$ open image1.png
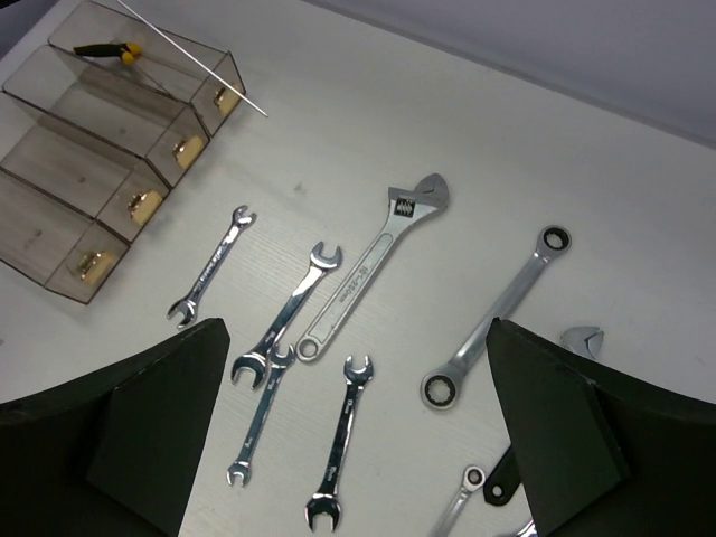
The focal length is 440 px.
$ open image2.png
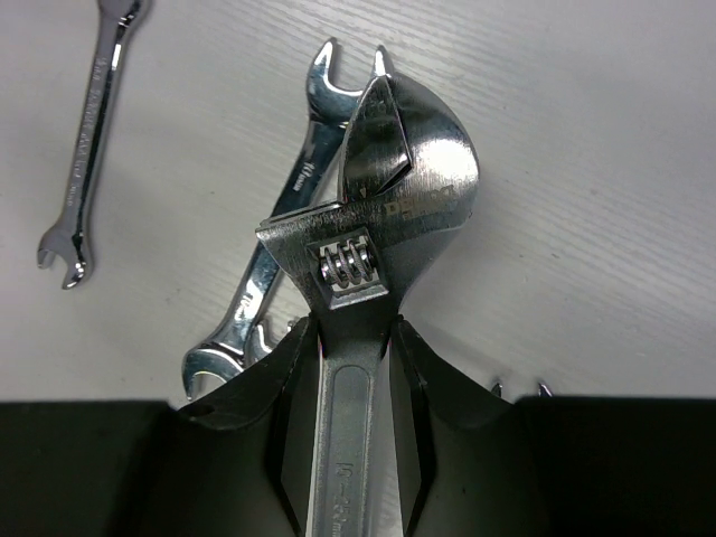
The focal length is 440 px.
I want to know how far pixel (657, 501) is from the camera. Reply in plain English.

The camera sees pixel (657, 501) at a depth of 29 millimeters.

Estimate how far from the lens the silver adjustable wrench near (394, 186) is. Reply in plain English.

The range from the camera to the silver adjustable wrench near (394, 186) is 123 millimeters.

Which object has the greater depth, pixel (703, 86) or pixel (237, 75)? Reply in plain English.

Of pixel (703, 86) and pixel (237, 75), the camera is farther from pixel (237, 75).

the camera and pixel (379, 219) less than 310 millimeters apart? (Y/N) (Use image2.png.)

Y

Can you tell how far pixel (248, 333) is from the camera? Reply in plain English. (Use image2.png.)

The camera sees pixel (248, 333) at a depth of 197 millimeters.

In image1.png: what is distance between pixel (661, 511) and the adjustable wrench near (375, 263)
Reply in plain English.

Measured point to point, pixel (661, 511) and the adjustable wrench near (375, 263) are 396 millimeters apart.

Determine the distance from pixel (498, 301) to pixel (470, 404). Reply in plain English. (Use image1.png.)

The distance separating pixel (498, 301) and pixel (470, 404) is roughly 104 millimeters.

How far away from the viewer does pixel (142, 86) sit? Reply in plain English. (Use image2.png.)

Pixel (142, 86) lies at roughly 190 millimeters from the camera.

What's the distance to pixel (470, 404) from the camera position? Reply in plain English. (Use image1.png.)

Seen from the camera, pixel (470, 404) lies at a depth of 409 millimeters.

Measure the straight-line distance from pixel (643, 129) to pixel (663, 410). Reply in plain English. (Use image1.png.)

As the crow flies, pixel (643, 129) to pixel (663, 410) is 543 millimeters.

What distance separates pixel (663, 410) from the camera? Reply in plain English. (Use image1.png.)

Pixel (663, 410) lies at roughly 70 millimeters from the camera.

